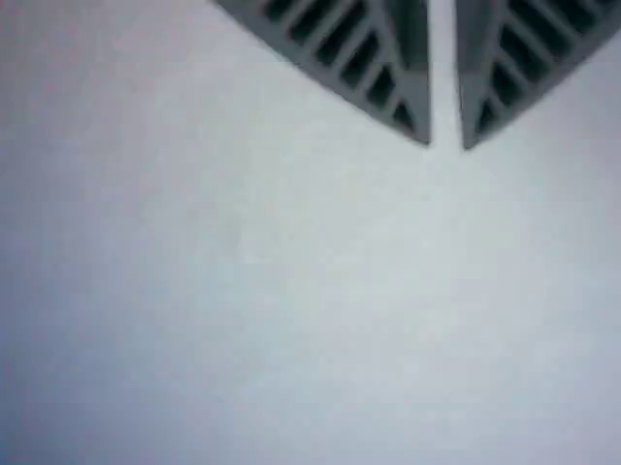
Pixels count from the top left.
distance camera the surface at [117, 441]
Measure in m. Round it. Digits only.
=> 0.18
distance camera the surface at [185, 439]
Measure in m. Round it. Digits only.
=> 0.18
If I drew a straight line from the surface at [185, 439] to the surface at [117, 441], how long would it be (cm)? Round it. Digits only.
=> 3
